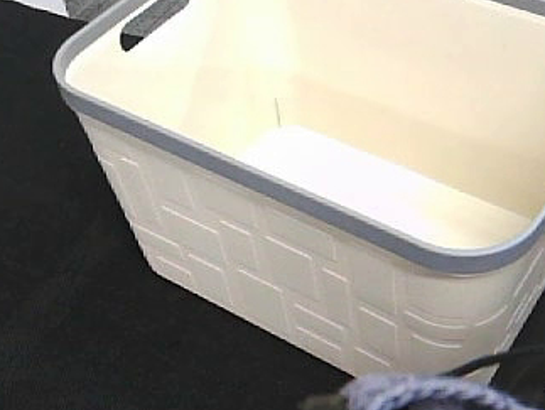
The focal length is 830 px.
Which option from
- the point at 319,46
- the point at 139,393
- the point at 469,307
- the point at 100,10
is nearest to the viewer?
the point at 469,307

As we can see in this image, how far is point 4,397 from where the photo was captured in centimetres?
65.6

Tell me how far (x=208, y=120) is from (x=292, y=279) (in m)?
0.229

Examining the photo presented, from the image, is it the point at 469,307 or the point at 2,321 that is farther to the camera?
the point at 2,321

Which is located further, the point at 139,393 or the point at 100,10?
the point at 100,10

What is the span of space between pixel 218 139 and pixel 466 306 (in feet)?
1.150

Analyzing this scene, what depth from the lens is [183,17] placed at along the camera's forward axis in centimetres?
71.3

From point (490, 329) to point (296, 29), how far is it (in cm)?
36.0

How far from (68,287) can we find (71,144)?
18.2cm

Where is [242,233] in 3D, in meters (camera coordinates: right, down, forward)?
(-0.021, 0.020, 0.585)

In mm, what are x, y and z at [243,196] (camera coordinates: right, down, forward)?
(-19, -5, 549)

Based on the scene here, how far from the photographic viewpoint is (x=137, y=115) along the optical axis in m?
0.570

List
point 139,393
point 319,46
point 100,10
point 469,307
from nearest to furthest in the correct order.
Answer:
point 469,307
point 139,393
point 319,46
point 100,10

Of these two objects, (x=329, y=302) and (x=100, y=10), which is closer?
(x=329, y=302)

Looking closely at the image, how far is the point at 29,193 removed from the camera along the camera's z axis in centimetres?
80.8

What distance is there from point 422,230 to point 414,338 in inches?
7.96

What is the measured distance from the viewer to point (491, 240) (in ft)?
2.325

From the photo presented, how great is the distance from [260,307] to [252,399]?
70mm

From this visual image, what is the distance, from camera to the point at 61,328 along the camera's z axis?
69.6cm

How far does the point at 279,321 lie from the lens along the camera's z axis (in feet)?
2.124

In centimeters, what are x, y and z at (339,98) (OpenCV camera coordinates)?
(6.3, -10.0, 78.1)

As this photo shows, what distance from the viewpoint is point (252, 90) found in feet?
2.625

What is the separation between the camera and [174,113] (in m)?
0.727
